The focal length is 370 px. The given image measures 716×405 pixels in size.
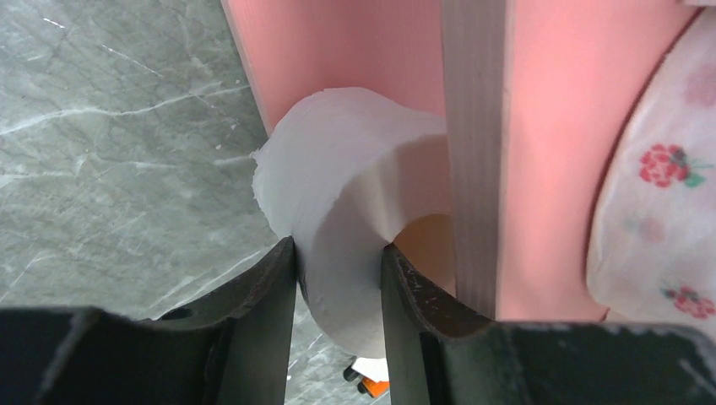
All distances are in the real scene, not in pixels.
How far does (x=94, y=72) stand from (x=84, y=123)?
0.027 metres

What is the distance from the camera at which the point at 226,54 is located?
0.211 metres

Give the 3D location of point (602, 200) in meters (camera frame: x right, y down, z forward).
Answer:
(0.062, -0.001, 0.092)

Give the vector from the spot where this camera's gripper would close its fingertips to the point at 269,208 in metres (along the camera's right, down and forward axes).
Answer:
(-0.034, -0.016, 0.017)

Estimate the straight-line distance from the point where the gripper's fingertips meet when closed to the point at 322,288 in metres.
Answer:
0.024

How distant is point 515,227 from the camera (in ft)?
0.265

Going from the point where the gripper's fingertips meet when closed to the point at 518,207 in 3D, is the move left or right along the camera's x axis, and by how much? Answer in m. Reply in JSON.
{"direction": "right", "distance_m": 0.041}

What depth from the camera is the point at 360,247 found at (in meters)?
0.129

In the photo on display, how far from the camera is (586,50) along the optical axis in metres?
0.067

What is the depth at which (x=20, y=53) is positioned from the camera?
166mm

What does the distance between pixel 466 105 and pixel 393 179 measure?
0.055 metres

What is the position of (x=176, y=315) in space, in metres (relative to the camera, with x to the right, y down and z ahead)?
(-0.037, 0.023, 0.074)

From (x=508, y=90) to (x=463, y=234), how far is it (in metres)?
0.038

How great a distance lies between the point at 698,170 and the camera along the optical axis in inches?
2.97

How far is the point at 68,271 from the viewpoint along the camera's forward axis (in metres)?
0.213

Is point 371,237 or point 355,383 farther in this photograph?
point 355,383

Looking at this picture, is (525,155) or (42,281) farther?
(42,281)

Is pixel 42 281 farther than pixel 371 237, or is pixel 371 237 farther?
pixel 42 281

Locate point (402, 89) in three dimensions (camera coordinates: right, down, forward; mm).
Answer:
(29, -73, 230)

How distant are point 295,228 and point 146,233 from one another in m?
0.143

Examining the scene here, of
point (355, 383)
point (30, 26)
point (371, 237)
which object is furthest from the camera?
point (355, 383)

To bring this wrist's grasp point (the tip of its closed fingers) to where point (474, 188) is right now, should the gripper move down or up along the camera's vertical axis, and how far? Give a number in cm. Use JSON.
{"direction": "up", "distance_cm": 2.1}

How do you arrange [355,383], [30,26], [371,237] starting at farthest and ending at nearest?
[355,383], [30,26], [371,237]

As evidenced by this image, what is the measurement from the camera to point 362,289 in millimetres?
137

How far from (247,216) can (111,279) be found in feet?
0.303

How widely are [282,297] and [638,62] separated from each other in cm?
10.3

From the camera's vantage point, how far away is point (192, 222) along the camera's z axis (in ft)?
0.789
